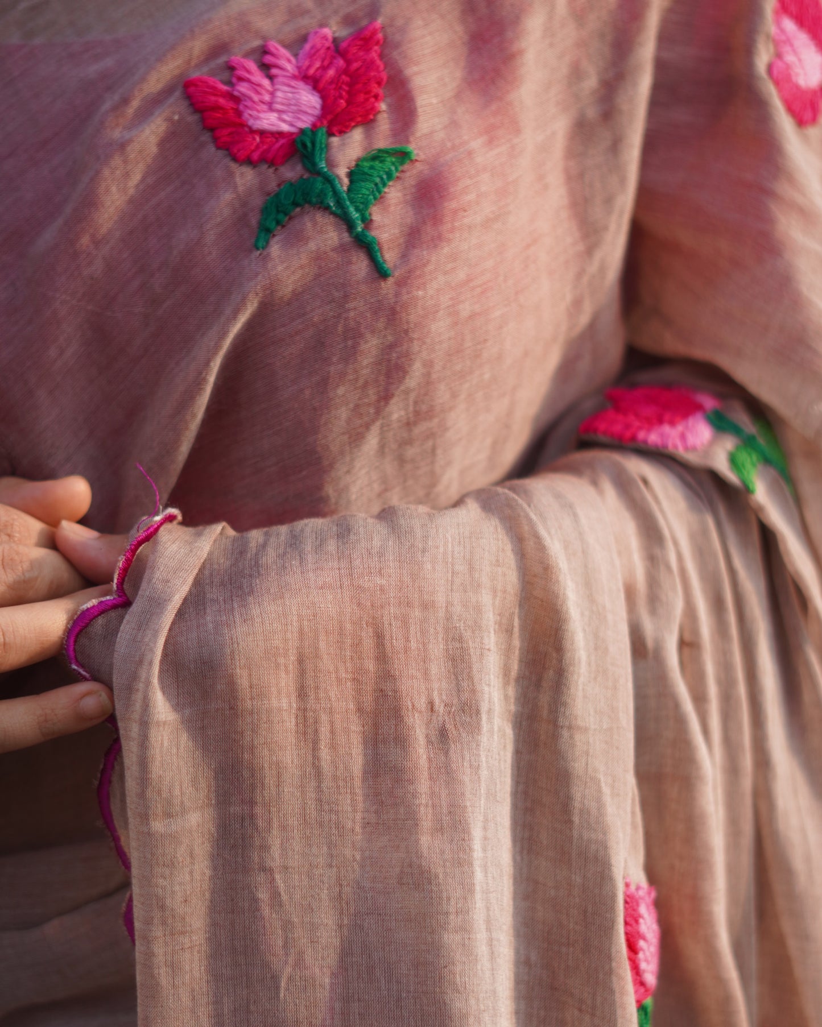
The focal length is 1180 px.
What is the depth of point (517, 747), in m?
0.31
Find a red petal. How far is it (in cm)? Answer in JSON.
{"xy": [360, 78], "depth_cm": 33.5}
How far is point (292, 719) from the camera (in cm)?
28.6
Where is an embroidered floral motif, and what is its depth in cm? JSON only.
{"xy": [306, 124], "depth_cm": 33.2}
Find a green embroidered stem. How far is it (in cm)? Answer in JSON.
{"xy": [344, 206], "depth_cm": 32.7}
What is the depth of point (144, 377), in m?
0.34
